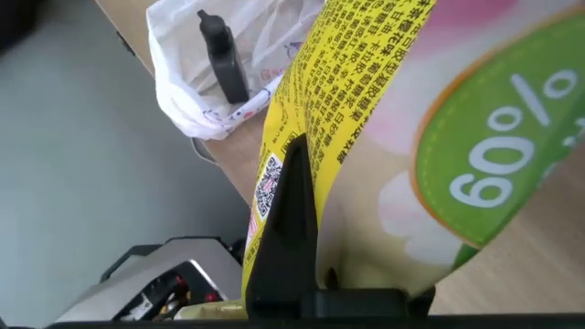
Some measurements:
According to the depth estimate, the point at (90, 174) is 1242 mm from the camera.
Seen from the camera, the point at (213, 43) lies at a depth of 373 mm.
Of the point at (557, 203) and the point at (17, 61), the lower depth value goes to the point at (557, 203).
